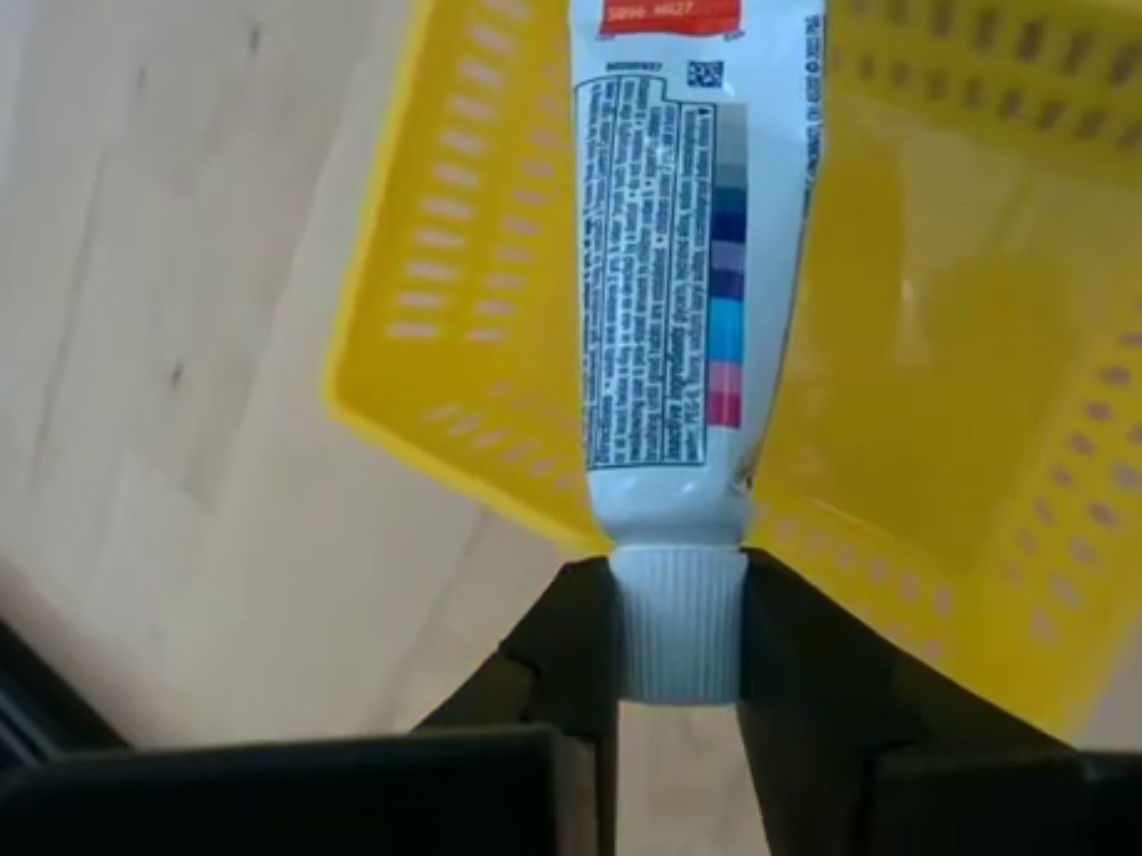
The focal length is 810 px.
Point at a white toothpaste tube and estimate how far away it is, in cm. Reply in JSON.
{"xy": [697, 53], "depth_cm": 9.2}
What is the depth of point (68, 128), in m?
0.280
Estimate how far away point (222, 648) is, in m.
0.289
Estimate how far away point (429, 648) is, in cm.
24.9
